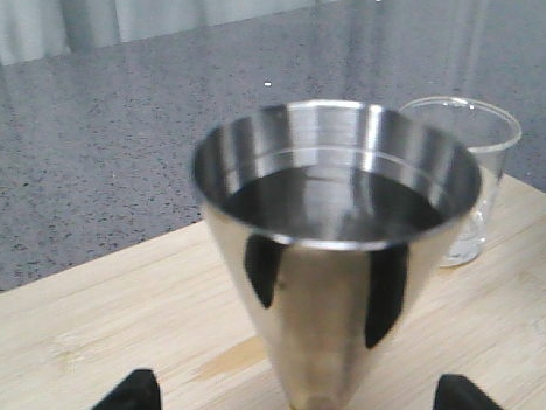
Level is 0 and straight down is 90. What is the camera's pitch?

33°

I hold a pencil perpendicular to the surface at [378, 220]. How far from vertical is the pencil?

29°

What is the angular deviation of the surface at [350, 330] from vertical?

13°

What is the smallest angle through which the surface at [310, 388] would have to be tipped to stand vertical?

14°

